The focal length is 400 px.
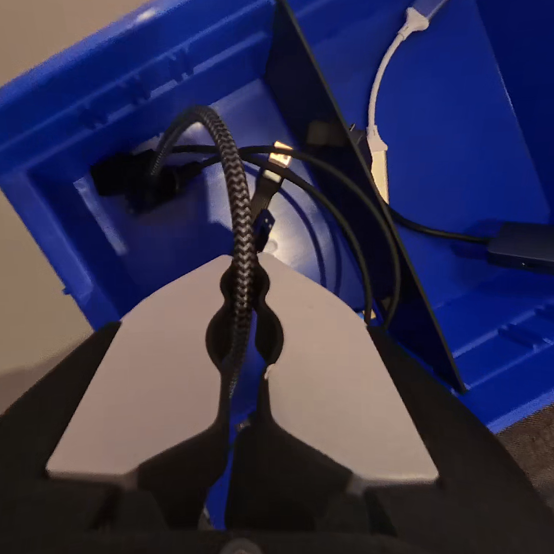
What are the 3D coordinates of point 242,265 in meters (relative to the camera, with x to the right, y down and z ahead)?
(-0.011, -0.003, 0.119)

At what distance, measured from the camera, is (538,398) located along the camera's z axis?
185 mm

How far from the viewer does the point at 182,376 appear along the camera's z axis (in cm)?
7.9

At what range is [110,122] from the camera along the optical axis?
0.186m

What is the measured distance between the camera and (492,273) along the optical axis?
0.927 feet

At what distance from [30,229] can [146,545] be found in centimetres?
18.2

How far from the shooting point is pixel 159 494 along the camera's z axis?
64mm

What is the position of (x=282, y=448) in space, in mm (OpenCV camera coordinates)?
(1, 30, 68)

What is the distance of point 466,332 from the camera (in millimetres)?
244

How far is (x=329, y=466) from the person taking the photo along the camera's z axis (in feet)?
0.212

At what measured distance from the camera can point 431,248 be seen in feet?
0.899

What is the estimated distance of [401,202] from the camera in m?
0.266

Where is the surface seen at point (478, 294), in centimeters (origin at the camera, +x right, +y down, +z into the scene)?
(13.0, 1.3, 27.3)
